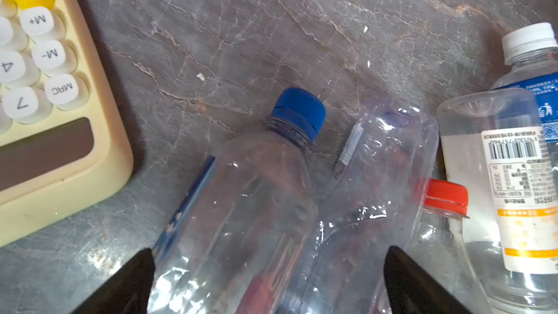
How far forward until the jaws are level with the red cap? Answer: around 5.8 centimetres
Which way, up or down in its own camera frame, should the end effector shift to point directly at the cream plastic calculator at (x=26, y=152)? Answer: up
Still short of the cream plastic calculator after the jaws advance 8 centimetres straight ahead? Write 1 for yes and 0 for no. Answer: 0
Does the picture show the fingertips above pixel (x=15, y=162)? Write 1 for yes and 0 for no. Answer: 0
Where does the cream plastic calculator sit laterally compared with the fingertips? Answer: left 12.2 centimetres
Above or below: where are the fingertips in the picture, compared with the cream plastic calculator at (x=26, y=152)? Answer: below
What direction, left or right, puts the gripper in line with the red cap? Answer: right
